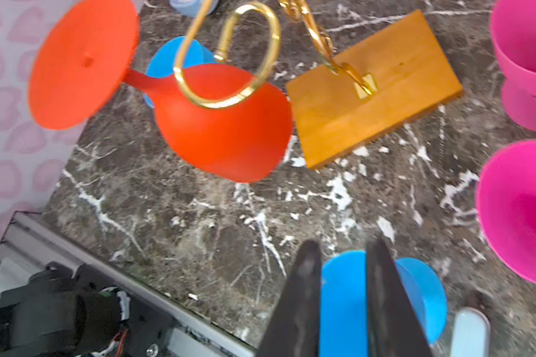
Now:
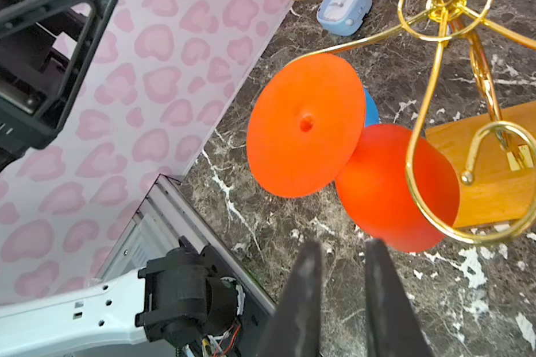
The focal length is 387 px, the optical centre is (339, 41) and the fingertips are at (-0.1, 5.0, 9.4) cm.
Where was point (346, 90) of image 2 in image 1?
[121, 18]
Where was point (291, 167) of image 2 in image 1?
[75, 103]
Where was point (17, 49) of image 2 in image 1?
out of view
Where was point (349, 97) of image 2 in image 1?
[123, 26]
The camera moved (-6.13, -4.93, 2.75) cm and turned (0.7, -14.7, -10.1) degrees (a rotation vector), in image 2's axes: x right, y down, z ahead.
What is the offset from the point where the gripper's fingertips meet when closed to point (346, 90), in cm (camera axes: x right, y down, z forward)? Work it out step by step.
Match in image 1: (121, 18)
Lens distortion: small
Without the rotation = (121, 18) rotated by (-0.7, 14.7, 10.1) degrees = (243, -1)
Parallax in x = 243 - 346 = -103 px
Pixels from centre = 243 - 339 = -96 px
Depth = (focal length × move right - pixels from centre × move ahead) / parallax = (387 × (-6.13) - (-96) × 2.75) / (-103) = (-2372.31 - (-264)) / (-103) = -2108.31 / (-103) = 20.5 cm
Right of the camera ≈ 0.4 cm
Down from the camera ≈ 2.4 cm
Offset = (right, down, depth) - fingertips = (0.4, 2.4, 20.5) - (-0.1, 5.0, 9.4) = (0.5, -2.6, 11.1) cm
Between the fingers? no
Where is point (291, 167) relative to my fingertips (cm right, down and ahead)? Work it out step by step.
Match in image 1: (75, 103)
Lens distortion: small
Without the rotation = (75, 103) rotated by (-0.7, 14.7, 10.1) degrees = (195, 66)
Parallax in y = 66 - 167 = -101 px
Pixels from centre = 66 - 41 = 25 px
Depth = (focal length × move down - pixels from centre × move ahead) / parallax = (387 × (-4.93) - 25 × 2.75) / (-101) = (-1907.91 - 68.75) / (-101) = -1976.66 / (-101) = 19.6 cm
Right of the camera ≈ -2.4 cm
Down from the camera ≈ 6.0 cm
Offset = (right, down, depth) - fingertips = (-2.4, 6.0, 19.6) - (-0.1, 5.0, 9.4) = (-2.3, 1.0, 10.2) cm
Between the fingers? no
